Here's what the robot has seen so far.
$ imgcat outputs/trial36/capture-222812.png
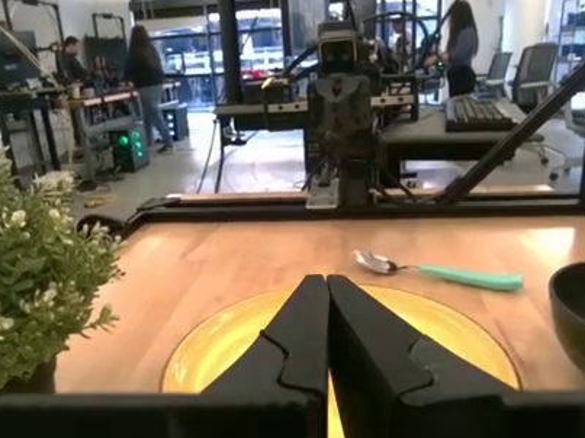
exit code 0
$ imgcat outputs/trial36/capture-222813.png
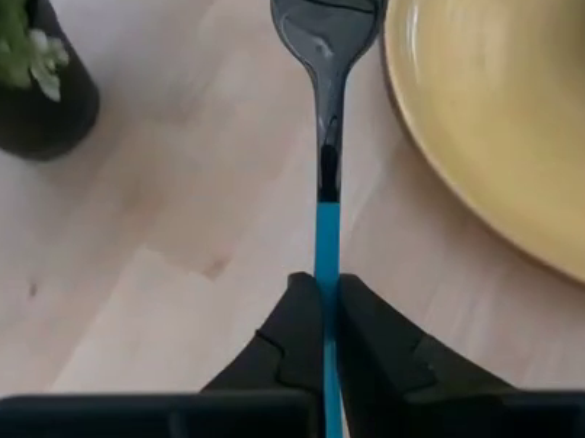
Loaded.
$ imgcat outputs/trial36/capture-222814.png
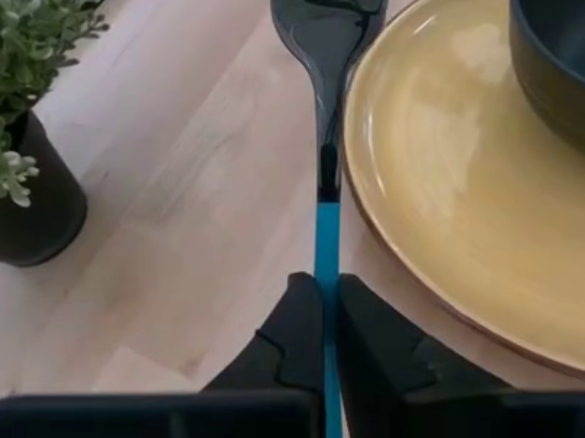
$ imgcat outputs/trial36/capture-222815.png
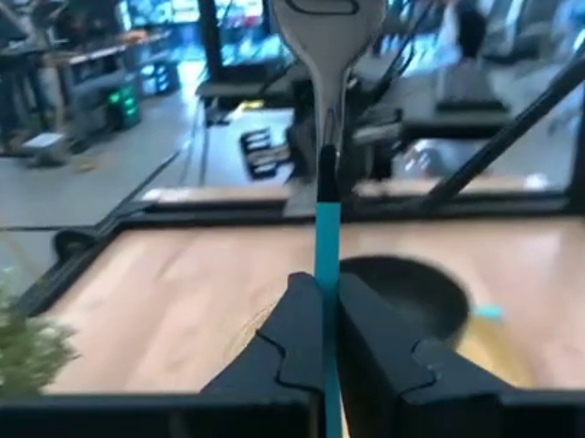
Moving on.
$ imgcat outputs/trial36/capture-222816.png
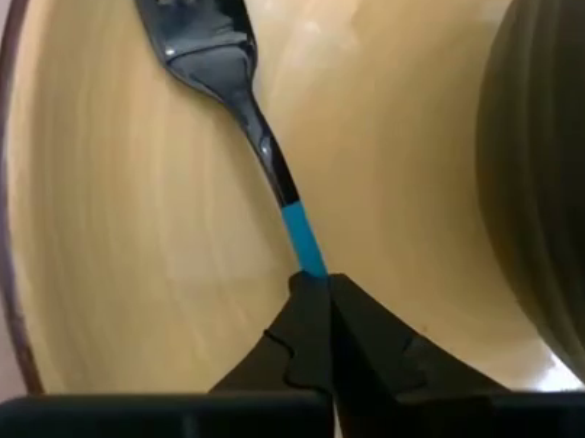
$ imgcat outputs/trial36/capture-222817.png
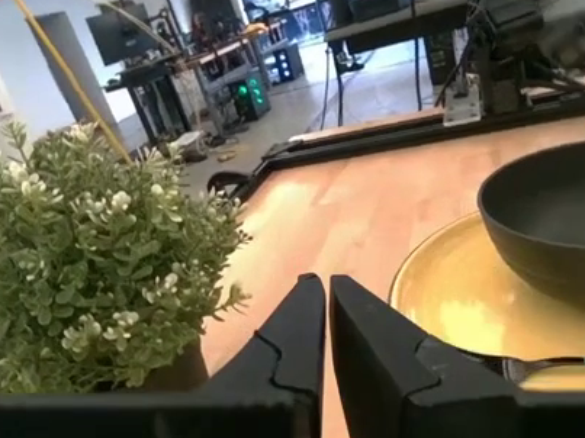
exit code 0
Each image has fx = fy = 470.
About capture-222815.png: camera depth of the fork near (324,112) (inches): 3.8
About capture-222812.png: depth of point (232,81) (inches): 47.9
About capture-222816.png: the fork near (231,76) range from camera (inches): 4.3
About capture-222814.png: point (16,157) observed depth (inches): 6.2
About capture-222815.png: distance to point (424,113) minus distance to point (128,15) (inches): -144.2
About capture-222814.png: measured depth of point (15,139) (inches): 8.3
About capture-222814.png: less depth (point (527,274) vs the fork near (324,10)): fork near (324,10)
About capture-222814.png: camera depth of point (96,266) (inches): 10.4
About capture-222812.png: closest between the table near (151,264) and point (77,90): table near (151,264)
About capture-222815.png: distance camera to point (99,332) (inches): 20.8
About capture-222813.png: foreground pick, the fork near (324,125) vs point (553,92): fork near (324,125)
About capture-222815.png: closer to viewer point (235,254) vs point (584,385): point (584,385)
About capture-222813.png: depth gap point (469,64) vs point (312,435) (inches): 7.9
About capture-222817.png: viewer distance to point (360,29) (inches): 42.3
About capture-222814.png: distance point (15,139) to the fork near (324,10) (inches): 7.0
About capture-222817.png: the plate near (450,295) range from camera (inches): 13.9
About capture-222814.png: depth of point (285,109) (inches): 11.8
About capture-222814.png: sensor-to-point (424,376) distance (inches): 2.4
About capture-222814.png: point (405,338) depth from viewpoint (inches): 2.9
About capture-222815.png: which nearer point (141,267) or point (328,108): point (328,108)
